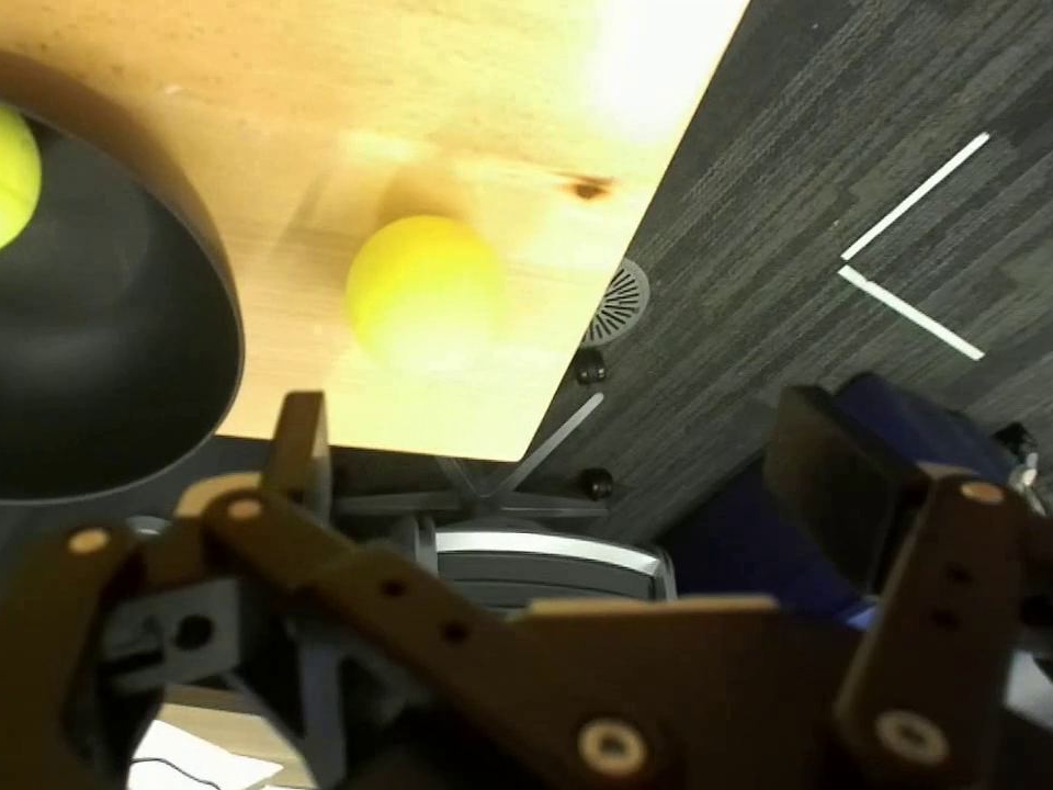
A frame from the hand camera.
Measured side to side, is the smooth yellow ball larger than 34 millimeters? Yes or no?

yes

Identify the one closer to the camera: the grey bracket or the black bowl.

the grey bracket

